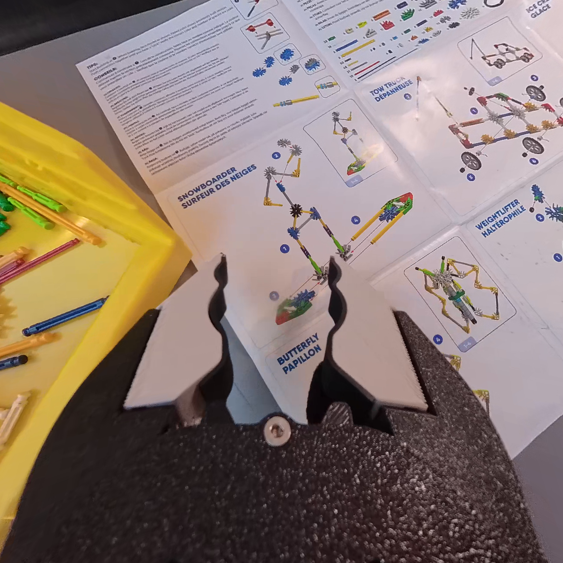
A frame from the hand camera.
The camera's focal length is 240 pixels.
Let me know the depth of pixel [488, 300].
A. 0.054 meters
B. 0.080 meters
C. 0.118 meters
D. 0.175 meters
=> D
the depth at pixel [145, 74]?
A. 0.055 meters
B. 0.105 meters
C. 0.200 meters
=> C
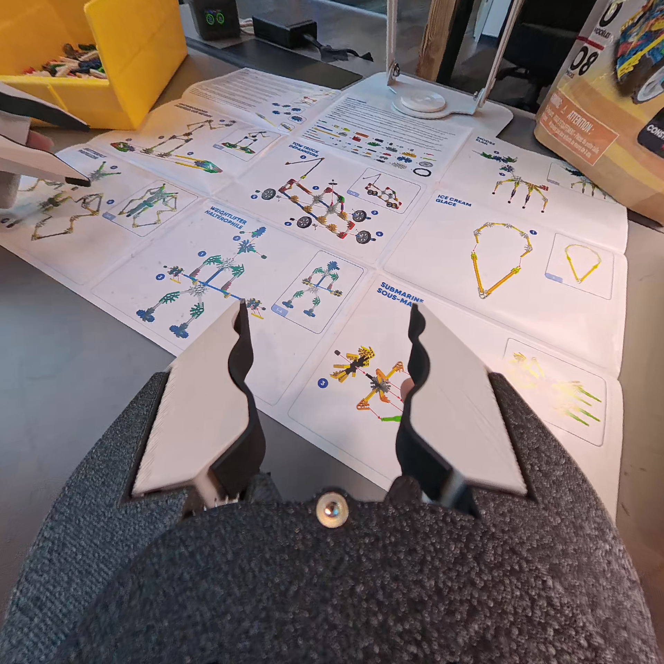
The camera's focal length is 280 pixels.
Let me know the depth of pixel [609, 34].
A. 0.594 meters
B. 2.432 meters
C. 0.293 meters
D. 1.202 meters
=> C
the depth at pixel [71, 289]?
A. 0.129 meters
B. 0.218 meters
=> B
